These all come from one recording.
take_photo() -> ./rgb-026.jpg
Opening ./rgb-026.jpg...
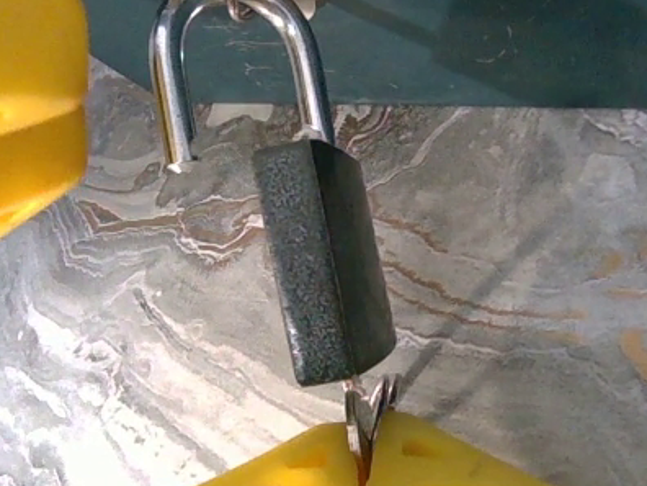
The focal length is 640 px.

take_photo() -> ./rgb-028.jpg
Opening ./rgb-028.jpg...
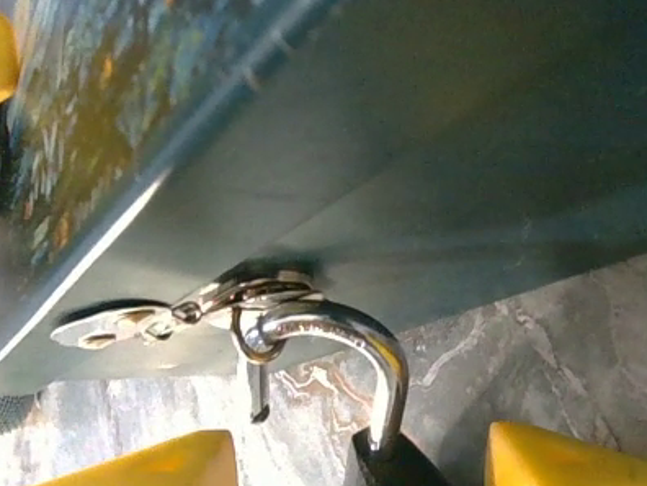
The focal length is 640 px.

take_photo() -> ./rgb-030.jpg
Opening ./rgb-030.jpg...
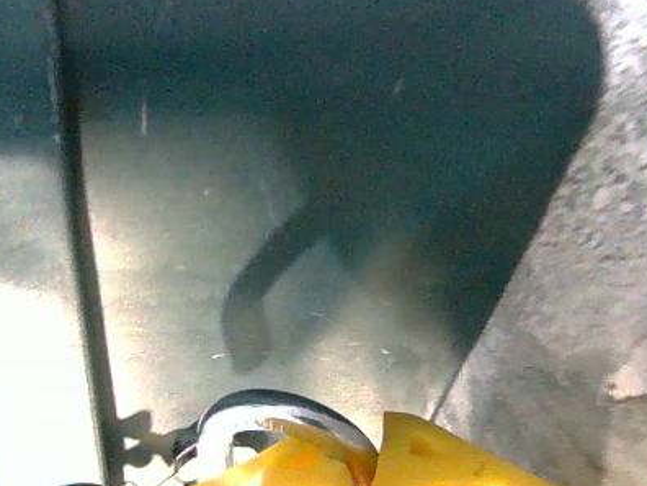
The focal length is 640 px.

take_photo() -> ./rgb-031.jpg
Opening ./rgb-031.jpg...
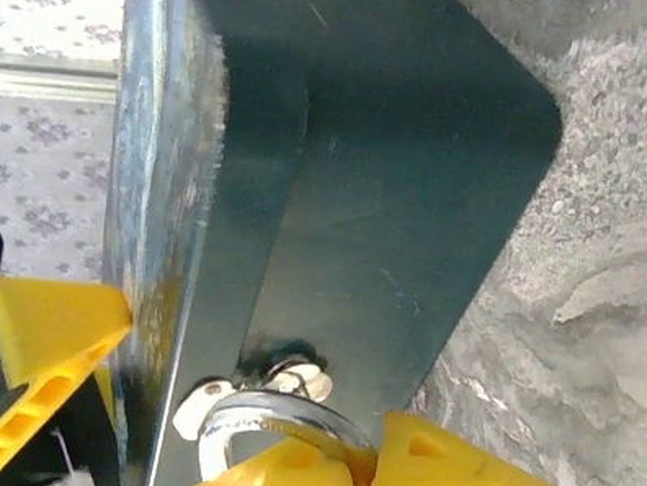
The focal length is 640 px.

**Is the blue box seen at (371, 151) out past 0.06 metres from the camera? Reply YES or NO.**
YES

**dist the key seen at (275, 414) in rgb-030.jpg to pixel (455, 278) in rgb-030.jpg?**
The vector from the key seen at (275, 414) in rgb-030.jpg to pixel (455, 278) in rgb-030.jpg has a length of 0.031 metres.

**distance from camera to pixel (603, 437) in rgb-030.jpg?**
In camera coordinates, pixel (603, 437) in rgb-030.jpg has a depth of 0.080 metres.

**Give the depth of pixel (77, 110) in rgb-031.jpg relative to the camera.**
Pixel (77, 110) in rgb-031.jpg is at a depth of 0.814 metres.

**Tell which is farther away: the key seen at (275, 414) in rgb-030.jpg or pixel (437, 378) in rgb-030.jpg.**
Comparing how far the key seen at (275, 414) in rgb-030.jpg and pixel (437, 378) in rgb-030.jpg are from the camera, the farther is pixel (437, 378) in rgb-030.jpg.

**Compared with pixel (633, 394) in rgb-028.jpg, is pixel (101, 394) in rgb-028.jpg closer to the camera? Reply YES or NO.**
NO

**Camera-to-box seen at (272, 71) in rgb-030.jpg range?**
The depth of the box seen at (272, 71) in rgb-030.jpg is 0.061 metres.

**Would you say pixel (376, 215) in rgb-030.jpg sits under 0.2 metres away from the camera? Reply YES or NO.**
YES

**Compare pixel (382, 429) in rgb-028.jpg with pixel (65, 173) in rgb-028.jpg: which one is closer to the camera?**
Comparing how far pixel (382, 429) in rgb-028.jpg and pixel (65, 173) in rgb-028.jpg are from the camera, the nearer is pixel (65, 173) in rgb-028.jpg.

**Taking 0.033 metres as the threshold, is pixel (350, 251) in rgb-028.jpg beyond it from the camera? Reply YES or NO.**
YES

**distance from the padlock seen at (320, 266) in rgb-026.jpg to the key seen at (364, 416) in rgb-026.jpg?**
Measured point to point, the padlock seen at (320, 266) in rgb-026.jpg and the key seen at (364, 416) in rgb-026.jpg are 0.027 metres apart.

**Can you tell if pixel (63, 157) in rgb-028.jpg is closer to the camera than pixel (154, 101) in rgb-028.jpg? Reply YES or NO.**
NO

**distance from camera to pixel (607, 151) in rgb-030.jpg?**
Looking through the camera, pixel (607, 151) in rgb-030.jpg is about 0.074 metres away.

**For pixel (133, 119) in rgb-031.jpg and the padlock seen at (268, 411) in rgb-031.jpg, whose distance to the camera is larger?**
Depth comparison of pixel (133, 119) in rgb-031.jpg and the padlock seen at (268, 411) in rgb-031.jpg: the farther is pixel (133, 119) in rgb-031.jpg.

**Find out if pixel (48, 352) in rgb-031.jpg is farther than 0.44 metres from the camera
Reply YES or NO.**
NO

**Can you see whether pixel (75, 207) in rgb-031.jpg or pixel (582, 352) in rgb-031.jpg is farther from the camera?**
Checking pixel (75, 207) in rgb-031.jpg against pixel (582, 352) in rgb-031.jpg, the farther from the camera turns out to be pixel (75, 207) in rgb-031.jpg.

